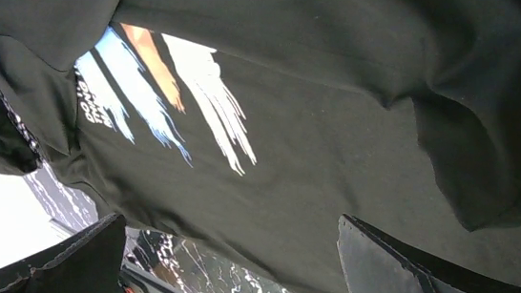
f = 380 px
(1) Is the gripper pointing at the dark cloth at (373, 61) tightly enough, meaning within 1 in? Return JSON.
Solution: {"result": false}
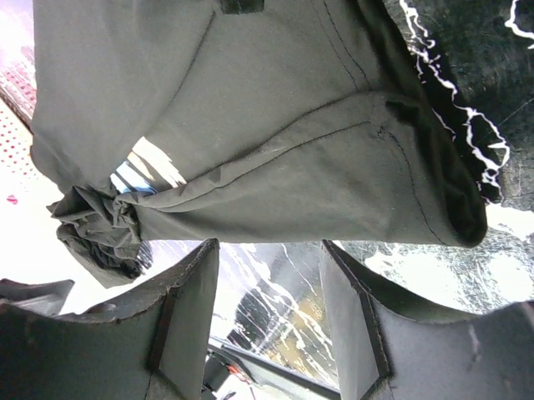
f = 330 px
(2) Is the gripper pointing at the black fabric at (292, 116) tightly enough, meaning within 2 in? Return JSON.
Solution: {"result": true}
